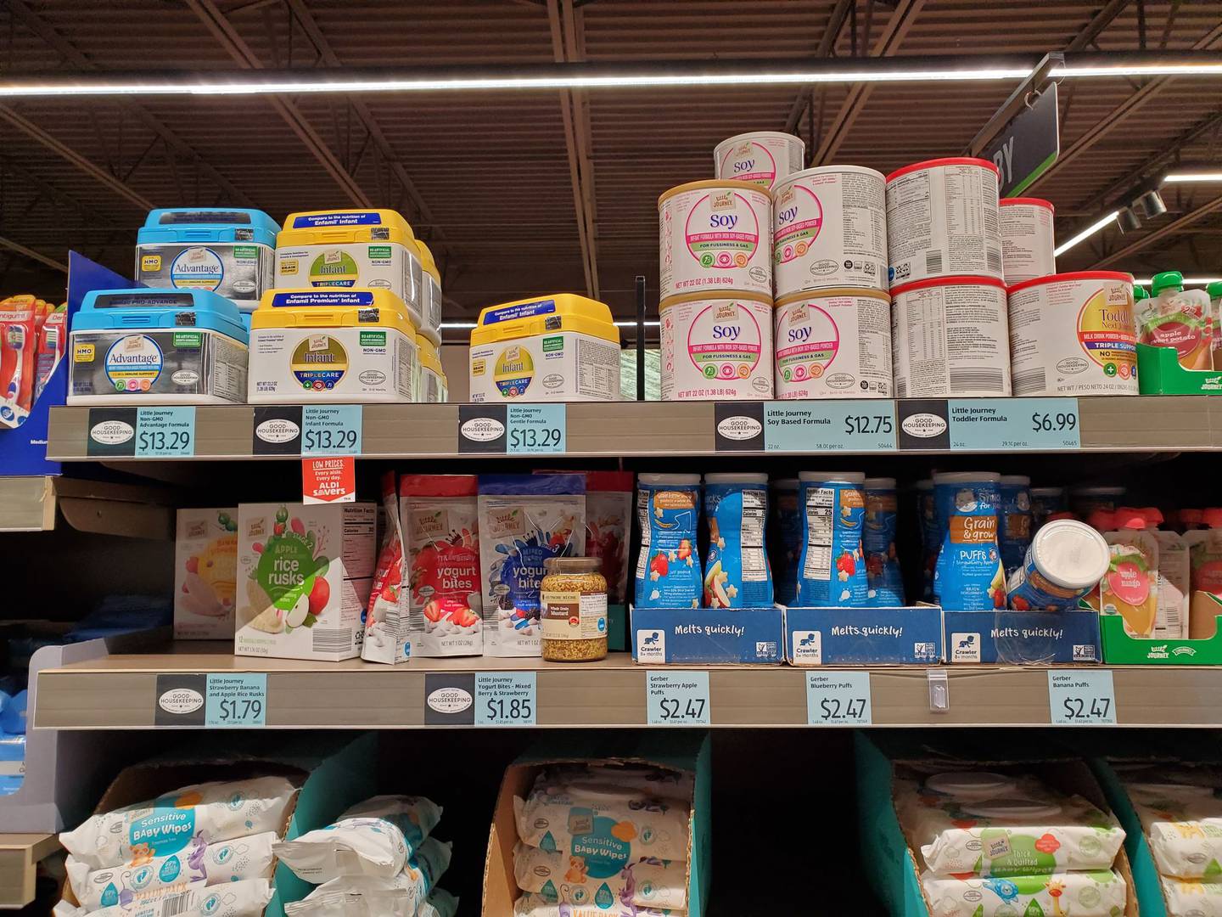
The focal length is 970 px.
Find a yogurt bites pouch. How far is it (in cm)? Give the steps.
Pixel: (524, 550)
Edges: (500, 655), (541, 475)
Size in pixels = √((541 − 500)² + (655 − 475)²) = 185 px
Physical size ≈ 20.3 cm
Depth = focal length × physical size / size in pixels = 970 × 20.3 / 185 = 106.4 cm
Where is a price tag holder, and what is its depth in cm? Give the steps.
Pixel: (1014, 424)
Edges: (950, 423), (1079, 424)
Size in pixels = √((1079 − 950)² + (424 − 423)²) = 129 px
Physical size ≈ 12.3 cm
Depth = focal length × physical size / size in pixels = 970 × 12.3 / 129 = 92.5 cm
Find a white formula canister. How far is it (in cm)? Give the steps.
Pixel: (1074, 334)
Edges: (1010, 342), (1135, 327)
Size in pixels = √((1135 − 1010)² + (342 − 327)²) = 126 px
Physical size ≈ 12.4 cm
Depth = focal length × physical size / size in pixels = 970 × 12.4 / 126 = 95.5 cm
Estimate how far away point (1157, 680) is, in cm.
90.8
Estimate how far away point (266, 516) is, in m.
1.071
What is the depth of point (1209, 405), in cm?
92.1
